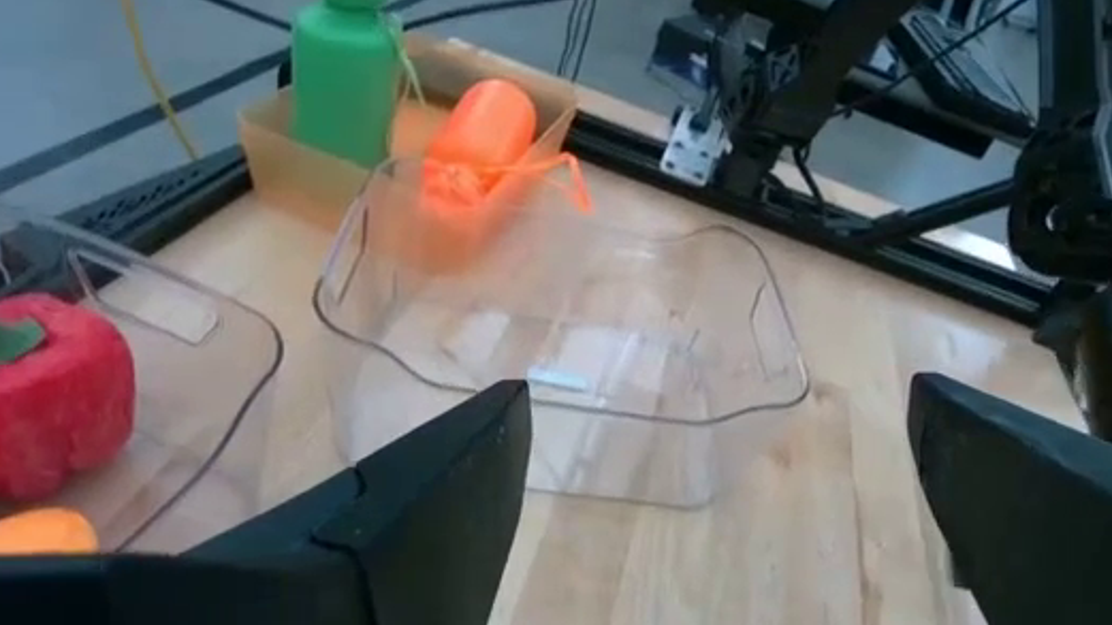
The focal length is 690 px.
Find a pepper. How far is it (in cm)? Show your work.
Position in the image: (45, 353)
Edges: (49, 295), (49, 493)
Apparent span = 493 - 295 = 198 px
Actual span: about 8.5 cm
Depth = focal length * actual span / apparent span = 690 * 8.5 / 198 = 29.6 cm
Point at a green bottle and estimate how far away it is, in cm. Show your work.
Position in the image: (344, 50)
Edges: (293, 45), (397, 47)
Apparent span = sqrt((397 - 293)^2 + (47 - 45)^2) = 104 px
Actual span: about 7.0 cm
Depth = focal length * actual span / apparent span = 690 * 7.0 / 104 = 46.4 cm
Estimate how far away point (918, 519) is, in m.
0.46
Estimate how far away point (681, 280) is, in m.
0.59
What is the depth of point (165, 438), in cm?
34.8
